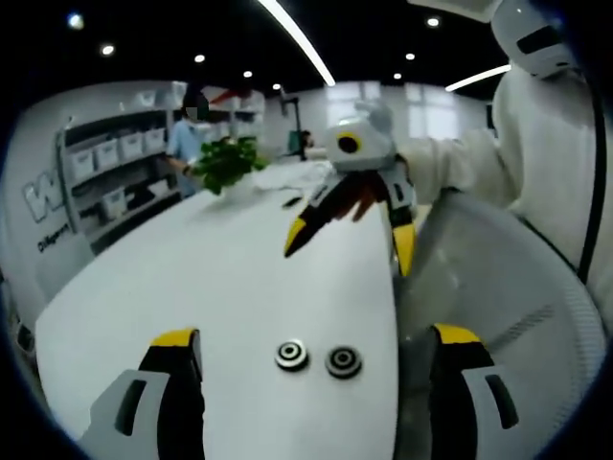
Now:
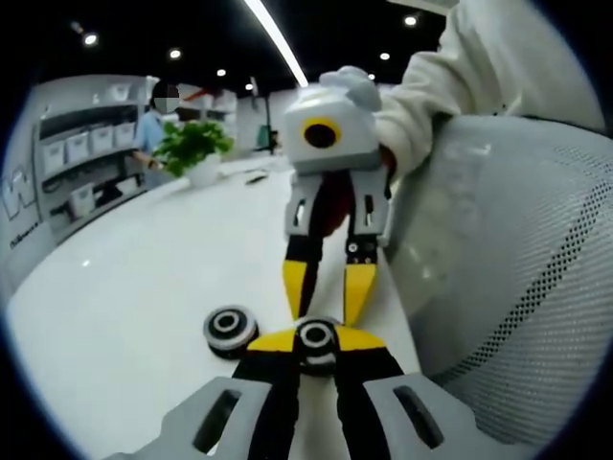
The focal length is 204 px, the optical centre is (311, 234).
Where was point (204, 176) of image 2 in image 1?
[241, 192]
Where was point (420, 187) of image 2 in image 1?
[428, 247]
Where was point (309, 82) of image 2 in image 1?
[336, 82]
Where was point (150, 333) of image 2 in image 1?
[229, 354]
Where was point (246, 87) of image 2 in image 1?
[274, 87]
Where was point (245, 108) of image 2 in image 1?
[274, 110]
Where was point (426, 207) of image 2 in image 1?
[430, 266]
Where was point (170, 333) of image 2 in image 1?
[246, 354]
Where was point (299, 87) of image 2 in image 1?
[326, 86]
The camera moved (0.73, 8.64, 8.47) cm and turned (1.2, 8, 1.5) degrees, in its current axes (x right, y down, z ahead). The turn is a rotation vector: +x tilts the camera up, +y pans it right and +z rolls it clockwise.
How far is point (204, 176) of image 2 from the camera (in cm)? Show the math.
Match in image 1: (241, 192)
Lens distortion: too large to triangulate
Depth by eye ≈ 73.4 cm
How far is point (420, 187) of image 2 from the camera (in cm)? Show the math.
Match in image 1: (428, 247)
Lens distortion: too large to triangulate
Depth by eye ≈ 23.8 cm
